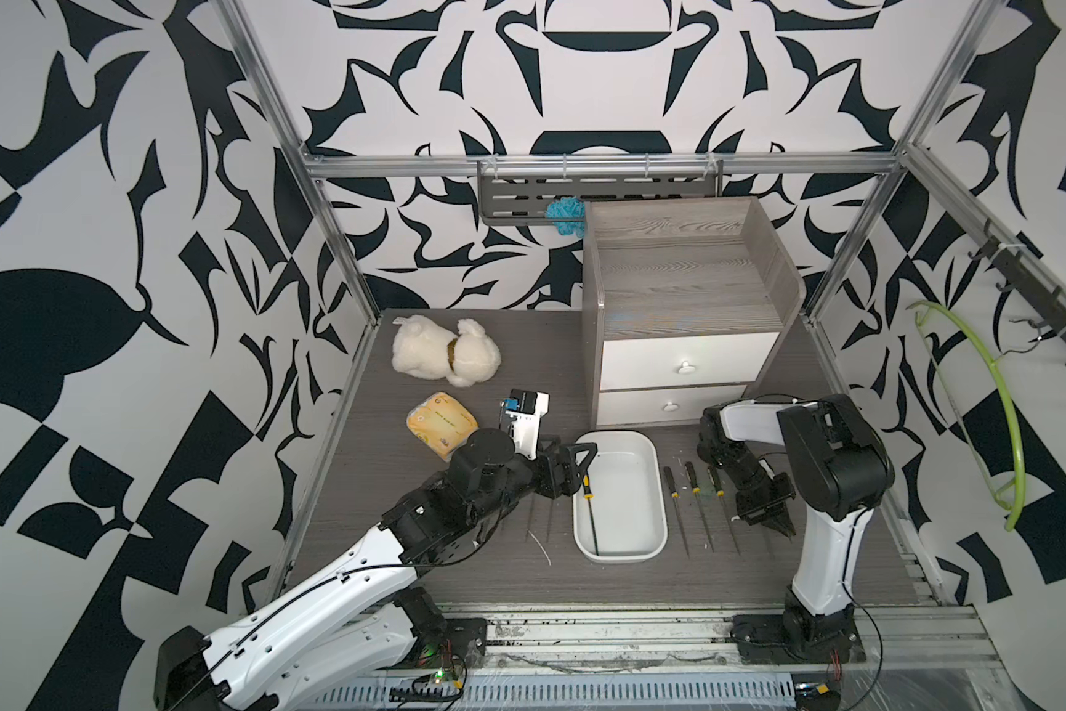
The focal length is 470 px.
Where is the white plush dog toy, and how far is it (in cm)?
(422, 349), 99.9 cm
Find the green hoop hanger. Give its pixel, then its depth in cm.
(925, 307), 85.5 cm
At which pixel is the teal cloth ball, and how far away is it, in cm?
(568, 214), 92.1 cm
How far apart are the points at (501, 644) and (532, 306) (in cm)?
78.3
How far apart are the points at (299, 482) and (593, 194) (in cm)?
84.1
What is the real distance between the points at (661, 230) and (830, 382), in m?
0.58
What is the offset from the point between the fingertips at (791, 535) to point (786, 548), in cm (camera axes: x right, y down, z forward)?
0.0, 3.3, 2.3
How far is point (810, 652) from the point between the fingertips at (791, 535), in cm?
19.1
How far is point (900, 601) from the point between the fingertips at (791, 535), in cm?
20.3
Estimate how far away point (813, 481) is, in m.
0.55
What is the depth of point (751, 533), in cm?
87.3
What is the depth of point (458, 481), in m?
0.53
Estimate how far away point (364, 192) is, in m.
1.00
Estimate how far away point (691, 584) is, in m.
0.82
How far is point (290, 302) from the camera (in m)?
0.94
